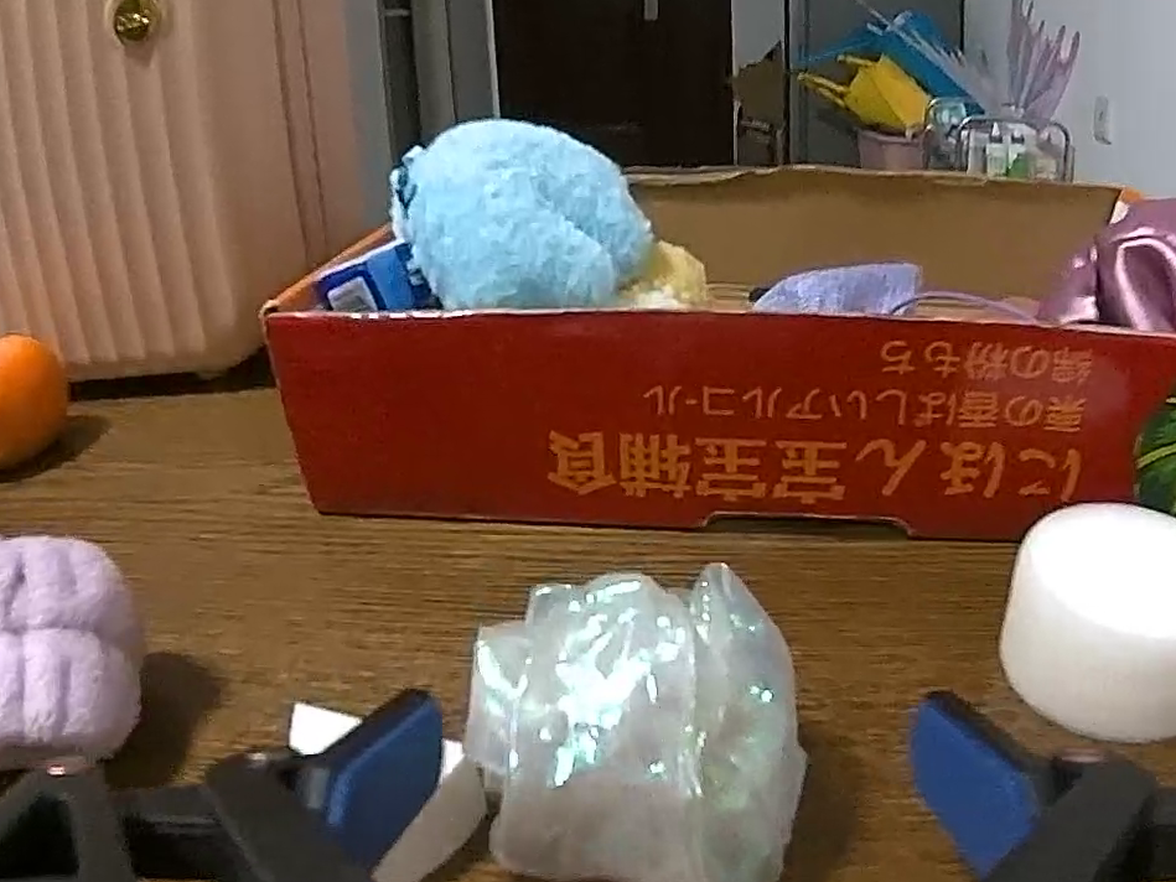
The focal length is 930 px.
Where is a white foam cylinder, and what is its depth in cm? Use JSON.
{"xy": [1128, 636], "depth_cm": 17.9}
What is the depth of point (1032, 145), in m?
1.679
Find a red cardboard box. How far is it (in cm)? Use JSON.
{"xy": [806, 450], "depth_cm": 25.2}
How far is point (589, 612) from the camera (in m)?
0.155
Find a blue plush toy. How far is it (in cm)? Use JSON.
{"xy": [521, 214], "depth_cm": 27.8}
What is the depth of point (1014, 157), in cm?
162.1
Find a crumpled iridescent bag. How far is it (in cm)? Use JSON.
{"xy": [638, 729], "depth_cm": 14.0}
